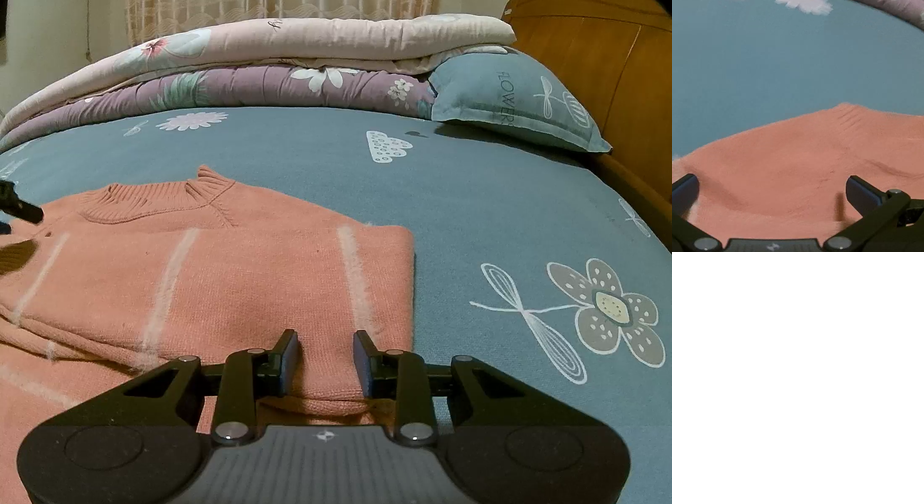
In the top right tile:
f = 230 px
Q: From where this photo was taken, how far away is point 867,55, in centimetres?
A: I'd say 32.8cm.
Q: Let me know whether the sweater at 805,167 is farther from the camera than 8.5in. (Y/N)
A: N
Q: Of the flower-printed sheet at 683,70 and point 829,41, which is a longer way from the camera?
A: Point 829,41 lies farther out.
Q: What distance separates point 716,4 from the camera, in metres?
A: I'd estimate 0.303m.
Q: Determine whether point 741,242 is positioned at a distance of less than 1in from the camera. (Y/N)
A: N
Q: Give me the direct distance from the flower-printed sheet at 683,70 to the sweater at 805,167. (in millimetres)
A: Straight line: 149mm.
